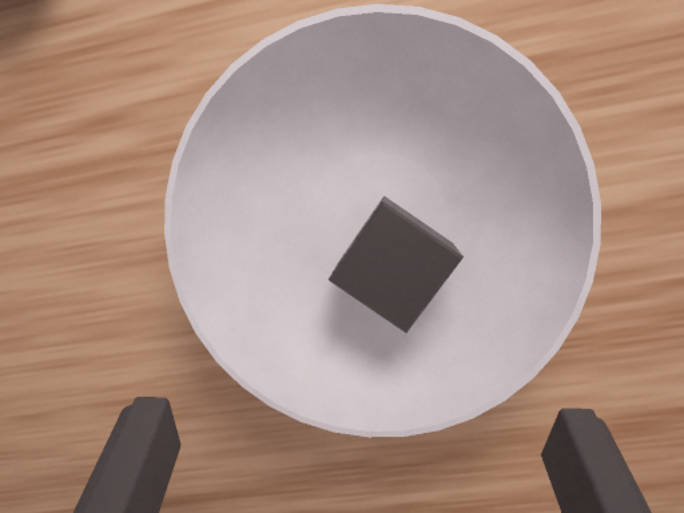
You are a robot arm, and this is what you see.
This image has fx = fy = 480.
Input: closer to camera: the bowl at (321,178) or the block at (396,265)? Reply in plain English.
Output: The block is closer.
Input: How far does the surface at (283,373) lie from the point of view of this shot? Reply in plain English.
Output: 24.4 centimetres from the camera.
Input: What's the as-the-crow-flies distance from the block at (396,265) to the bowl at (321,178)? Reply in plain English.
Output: Approximately 6.9 centimetres.
